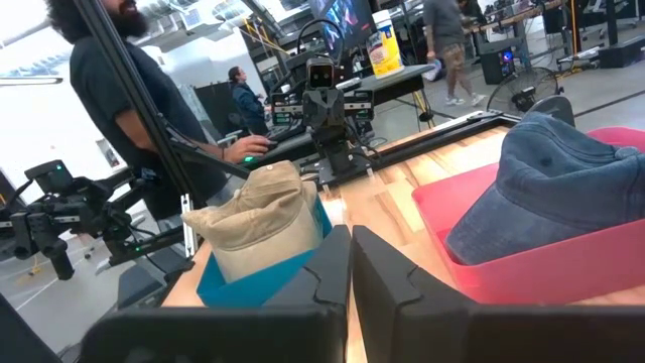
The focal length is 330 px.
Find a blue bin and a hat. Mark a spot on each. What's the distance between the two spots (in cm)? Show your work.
Blue bin: at (252, 290), depth ≈ 41.9 cm
Hat: at (260, 230), depth ≈ 44.2 cm
Gap across the image ≈ 7.5 cm
Depth gap = 44.2 - 41.9 = 2.3 cm
Total distance = √(gap across the image² + depth gap²) = √(7.5² + 2.3²) = 7.8 cm
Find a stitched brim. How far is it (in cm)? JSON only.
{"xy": [500, 230], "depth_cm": 30.9}
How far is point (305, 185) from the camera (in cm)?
52.0
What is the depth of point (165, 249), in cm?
84.7
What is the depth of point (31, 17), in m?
3.951
